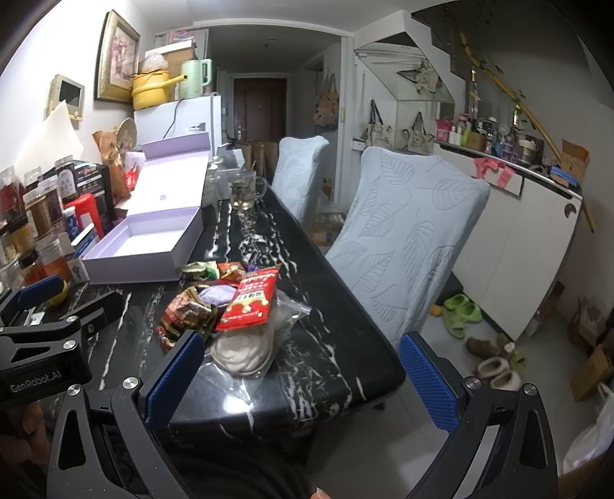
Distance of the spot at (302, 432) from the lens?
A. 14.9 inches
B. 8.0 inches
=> B.
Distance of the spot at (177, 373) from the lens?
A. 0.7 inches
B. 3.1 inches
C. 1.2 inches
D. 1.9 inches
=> B.
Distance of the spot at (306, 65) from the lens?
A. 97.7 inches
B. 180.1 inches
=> A.
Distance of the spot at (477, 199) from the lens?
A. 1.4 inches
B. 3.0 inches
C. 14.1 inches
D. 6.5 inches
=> C.
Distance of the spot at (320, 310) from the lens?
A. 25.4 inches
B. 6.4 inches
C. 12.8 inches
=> C.
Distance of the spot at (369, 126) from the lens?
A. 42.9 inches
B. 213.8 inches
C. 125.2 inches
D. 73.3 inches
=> D.
